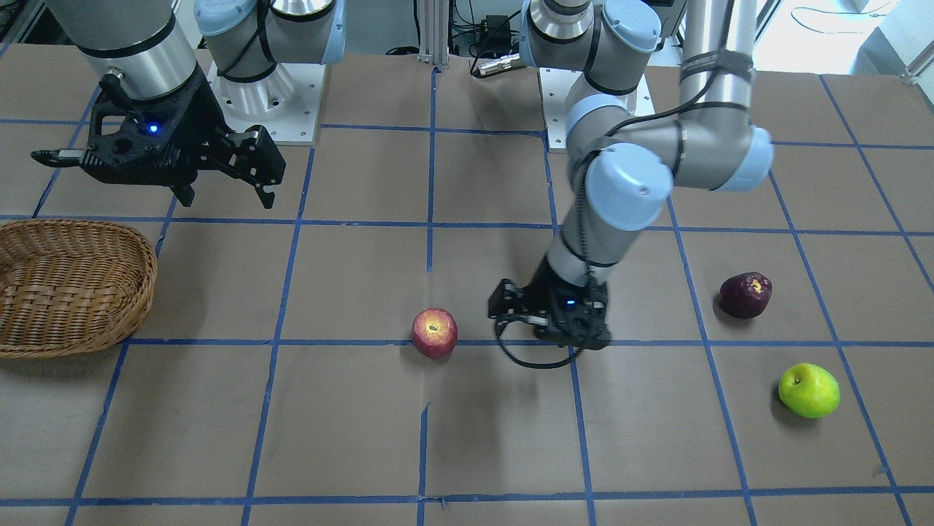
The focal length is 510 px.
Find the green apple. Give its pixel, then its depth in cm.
(809, 390), 76.8 cm
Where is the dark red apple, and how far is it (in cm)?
(742, 296), 85.0 cm
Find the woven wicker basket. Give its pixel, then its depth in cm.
(67, 287), 85.4 cm
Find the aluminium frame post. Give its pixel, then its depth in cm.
(432, 15), 109.0 cm
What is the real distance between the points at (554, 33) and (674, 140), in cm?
47.2
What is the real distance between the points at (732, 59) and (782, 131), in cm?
74.3
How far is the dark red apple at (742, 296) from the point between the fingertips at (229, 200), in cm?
78.8
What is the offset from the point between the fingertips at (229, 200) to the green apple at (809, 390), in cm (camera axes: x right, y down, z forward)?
78.6, 26.2, 19.1
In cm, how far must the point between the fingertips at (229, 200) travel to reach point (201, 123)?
13.9
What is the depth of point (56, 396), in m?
0.778
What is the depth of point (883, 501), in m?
0.767
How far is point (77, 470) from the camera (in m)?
0.731
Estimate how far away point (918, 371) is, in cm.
86.8
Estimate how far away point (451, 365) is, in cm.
83.3
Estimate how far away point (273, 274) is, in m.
0.903
